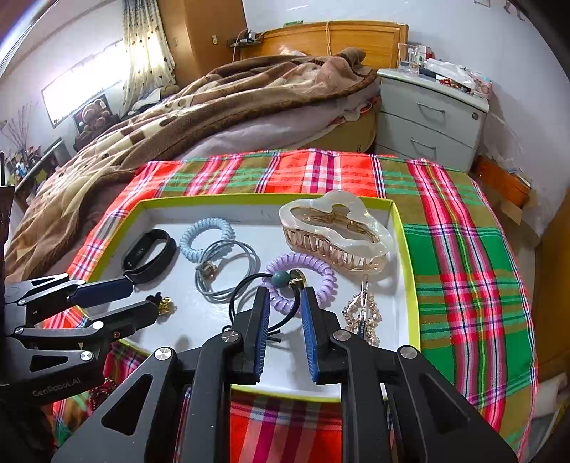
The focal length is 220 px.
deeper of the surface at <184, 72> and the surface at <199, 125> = surface at <184, 72>
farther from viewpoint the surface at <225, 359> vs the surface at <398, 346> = surface at <398, 346>
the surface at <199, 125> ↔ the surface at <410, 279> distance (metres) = 0.537
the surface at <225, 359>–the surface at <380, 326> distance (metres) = 0.114
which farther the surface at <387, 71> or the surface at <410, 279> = surface at <387, 71>
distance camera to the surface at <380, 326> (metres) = 0.134
